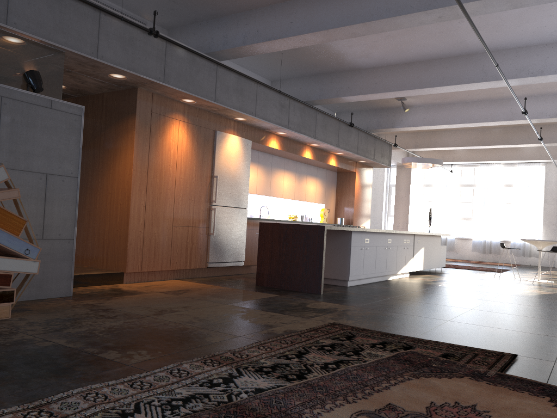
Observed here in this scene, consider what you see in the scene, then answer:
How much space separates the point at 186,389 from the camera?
258cm

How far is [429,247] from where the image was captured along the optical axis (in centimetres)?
1129

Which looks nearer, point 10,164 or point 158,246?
point 10,164

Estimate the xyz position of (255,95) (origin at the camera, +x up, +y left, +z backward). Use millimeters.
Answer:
(2083, 726, -8096)

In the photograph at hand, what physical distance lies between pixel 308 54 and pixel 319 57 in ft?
0.80

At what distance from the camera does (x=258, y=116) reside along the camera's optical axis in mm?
8168

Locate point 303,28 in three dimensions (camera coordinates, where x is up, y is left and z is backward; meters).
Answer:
(2.53, -0.06, -6.38)

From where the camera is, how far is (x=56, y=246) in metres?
5.24

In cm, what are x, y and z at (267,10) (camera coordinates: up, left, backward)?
(292, 44, -671)

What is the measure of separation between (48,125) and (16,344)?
2679 millimetres

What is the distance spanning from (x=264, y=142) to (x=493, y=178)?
12.5 m

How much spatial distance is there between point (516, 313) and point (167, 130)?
5.40m

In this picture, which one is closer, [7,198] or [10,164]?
[7,198]

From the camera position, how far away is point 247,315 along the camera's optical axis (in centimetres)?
487

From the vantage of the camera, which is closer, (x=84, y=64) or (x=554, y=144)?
(x=84, y=64)

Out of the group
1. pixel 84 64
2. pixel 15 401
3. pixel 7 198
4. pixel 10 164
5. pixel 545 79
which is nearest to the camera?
pixel 15 401

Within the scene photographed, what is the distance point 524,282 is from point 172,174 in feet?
25.7

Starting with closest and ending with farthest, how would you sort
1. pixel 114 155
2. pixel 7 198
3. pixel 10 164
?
pixel 7 198
pixel 10 164
pixel 114 155

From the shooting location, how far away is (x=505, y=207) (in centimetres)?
1840

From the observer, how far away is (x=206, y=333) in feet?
13.1

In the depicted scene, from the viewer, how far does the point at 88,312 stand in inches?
179

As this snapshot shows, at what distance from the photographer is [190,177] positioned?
24.8 ft

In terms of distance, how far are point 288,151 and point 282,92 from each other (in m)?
1.56
